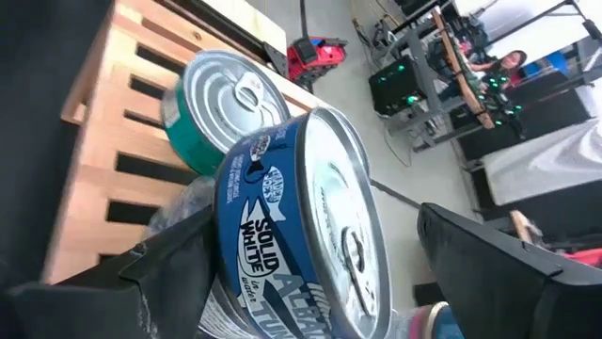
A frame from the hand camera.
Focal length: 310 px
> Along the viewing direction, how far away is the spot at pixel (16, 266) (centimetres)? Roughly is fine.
I'd estimate 24 cm.
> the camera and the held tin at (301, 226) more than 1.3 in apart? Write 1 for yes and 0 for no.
1
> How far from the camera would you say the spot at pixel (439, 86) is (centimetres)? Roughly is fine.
Roughly 320 cm.
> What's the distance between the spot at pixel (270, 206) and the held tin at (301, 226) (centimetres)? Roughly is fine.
Just about 1 cm.
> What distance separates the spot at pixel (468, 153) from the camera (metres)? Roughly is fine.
4.85 m from the camera.
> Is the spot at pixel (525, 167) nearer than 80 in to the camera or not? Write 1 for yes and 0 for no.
0
